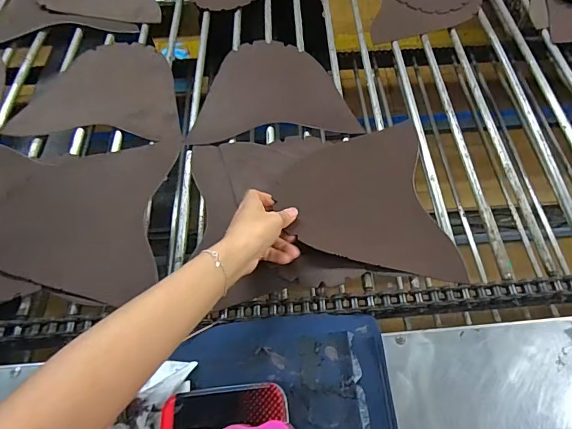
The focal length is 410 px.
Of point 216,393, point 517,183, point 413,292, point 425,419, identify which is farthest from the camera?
point 517,183

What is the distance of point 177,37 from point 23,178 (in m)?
0.356

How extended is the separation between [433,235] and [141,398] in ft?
1.223

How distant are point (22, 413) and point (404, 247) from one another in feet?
1.337

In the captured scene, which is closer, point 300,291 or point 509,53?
point 300,291

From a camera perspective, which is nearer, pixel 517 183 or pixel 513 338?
pixel 513 338

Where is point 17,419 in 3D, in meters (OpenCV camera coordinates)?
(-0.154, 0.118, 0.256)

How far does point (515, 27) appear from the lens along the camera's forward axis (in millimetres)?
723

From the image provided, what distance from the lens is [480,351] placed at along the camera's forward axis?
42.6cm

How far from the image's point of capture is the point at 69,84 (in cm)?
69.7

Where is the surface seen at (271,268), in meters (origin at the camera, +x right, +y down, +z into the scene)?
(-0.016, 0.064, 0.498)

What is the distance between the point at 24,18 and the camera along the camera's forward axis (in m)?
0.778

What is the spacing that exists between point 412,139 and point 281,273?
285 millimetres

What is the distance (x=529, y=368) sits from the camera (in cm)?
41.5

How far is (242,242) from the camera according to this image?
0.410m

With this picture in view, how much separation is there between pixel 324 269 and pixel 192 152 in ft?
0.866

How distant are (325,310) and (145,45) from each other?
57.1 cm

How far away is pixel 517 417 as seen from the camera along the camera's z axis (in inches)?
15.48

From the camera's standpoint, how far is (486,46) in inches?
27.91

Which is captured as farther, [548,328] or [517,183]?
[517,183]

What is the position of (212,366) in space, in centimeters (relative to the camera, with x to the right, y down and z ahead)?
(-7.3, 15.4, 43.3)

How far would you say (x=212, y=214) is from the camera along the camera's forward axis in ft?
1.777

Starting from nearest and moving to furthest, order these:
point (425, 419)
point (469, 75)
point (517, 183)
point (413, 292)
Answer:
1. point (425, 419)
2. point (413, 292)
3. point (517, 183)
4. point (469, 75)
